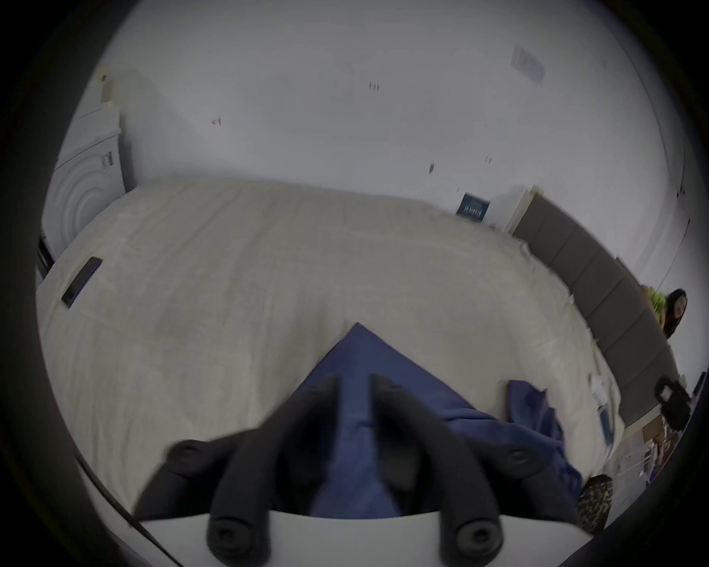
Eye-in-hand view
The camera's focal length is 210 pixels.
The scene depth at the spot at pixel <263, 383> is 235 millimetres.
The camera sees the spot at pixel <283, 265> at a depth of 396 millimetres.
Looking through the camera, the spot at pixel <449, 162> is about 793 millimetres away.
From the lens, the spot at pixel <247, 265> is about 372 millimetres away.
Between the spot at pixel <198, 330> and the spot at pixel <480, 289>, the nearer to the camera turns out to be the spot at pixel <198, 330>.
The camera sees the spot at pixel <520, 301> at a depth of 488 millimetres.
As the crow flies, the spot at pixel <247, 265> to the spot at pixel <449, 162> is 929 millimetres.
